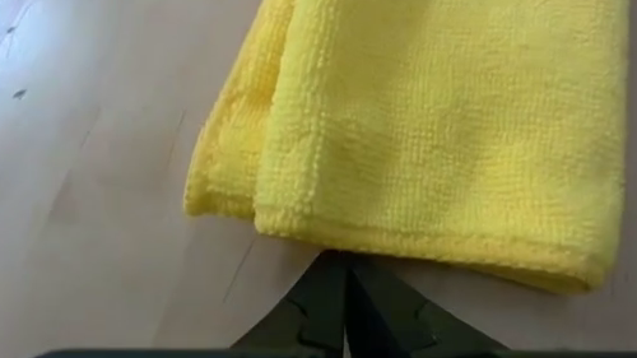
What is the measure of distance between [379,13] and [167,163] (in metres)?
0.073

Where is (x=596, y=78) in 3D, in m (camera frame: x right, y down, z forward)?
(0.071, -0.026, 0.107)

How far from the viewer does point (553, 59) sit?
11.0 centimetres

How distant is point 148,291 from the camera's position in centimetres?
11.0

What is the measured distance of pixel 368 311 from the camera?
0.076 meters

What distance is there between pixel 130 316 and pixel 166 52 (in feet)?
0.263

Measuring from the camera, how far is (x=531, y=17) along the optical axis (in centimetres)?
11.6

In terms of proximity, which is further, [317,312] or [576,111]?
[576,111]

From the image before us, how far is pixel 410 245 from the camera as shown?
0.099m

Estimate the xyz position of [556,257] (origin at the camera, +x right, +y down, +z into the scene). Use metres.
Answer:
(0.054, 0.018, 0.093)

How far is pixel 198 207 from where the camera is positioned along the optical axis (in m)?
0.102

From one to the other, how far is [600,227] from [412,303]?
55 mm

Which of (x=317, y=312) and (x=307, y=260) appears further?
(x=307, y=260)

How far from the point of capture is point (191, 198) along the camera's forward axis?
0.102 meters

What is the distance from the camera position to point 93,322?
108 mm

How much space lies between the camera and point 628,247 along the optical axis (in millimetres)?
109

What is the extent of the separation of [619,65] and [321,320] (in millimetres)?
103

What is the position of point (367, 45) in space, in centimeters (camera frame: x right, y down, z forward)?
(1.3, -3.5, 11.0)

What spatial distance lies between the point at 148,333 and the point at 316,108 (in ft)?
0.241

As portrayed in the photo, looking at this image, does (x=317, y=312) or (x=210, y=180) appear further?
(x=210, y=180)
